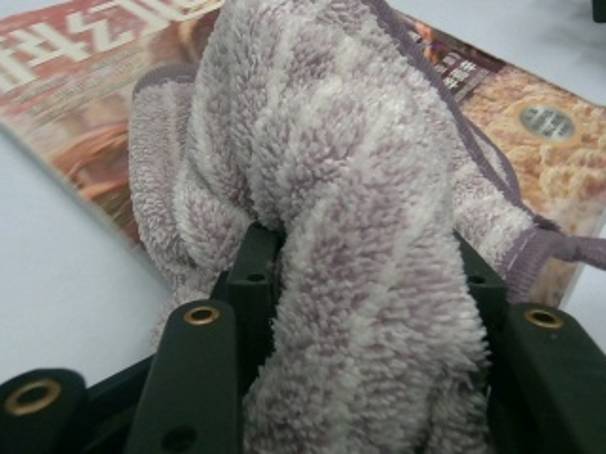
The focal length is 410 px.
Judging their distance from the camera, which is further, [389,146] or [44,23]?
[44,23]

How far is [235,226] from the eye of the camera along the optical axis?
9.7 centimetres

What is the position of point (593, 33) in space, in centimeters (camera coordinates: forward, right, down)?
(25.6, 18.4, -12.3)

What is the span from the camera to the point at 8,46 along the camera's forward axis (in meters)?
0.184

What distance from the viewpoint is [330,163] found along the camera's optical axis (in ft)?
0.242

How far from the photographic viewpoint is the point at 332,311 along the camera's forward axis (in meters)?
0.065

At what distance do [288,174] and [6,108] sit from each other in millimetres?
146

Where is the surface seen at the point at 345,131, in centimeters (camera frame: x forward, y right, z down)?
(7.5, 0.8, -1.7)

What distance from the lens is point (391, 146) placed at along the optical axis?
0.072 meters

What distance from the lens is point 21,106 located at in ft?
0.533

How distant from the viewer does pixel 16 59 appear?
17.9cm

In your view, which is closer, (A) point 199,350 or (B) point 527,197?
(A) point 199,350

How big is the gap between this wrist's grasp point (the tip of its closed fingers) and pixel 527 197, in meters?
0.086

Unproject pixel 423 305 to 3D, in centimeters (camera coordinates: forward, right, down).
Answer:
(6.5, 1.9, 1.2)

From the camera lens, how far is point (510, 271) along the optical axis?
3.77 inches

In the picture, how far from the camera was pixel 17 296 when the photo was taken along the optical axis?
12.2 cm

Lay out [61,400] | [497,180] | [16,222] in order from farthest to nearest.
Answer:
[16,222]
[497,180]
[61,400]

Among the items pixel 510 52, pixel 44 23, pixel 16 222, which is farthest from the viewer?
pixel 510 52

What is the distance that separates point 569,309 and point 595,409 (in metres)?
0.097

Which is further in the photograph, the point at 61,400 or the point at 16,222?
the point at 16,222

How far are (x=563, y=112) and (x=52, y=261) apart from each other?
0.700ft

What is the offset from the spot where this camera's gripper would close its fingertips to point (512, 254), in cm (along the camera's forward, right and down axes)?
(-1.5, 3.9, 0.0)

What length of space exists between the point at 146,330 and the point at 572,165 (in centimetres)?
17.1

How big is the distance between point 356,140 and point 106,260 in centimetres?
9.7

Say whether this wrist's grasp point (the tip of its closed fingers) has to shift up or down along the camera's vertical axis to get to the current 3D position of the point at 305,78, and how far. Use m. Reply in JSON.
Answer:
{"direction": "up", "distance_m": 0.037}

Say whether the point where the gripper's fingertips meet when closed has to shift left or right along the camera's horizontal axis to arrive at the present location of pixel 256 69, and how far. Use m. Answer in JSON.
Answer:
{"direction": "left", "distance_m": 0.021}
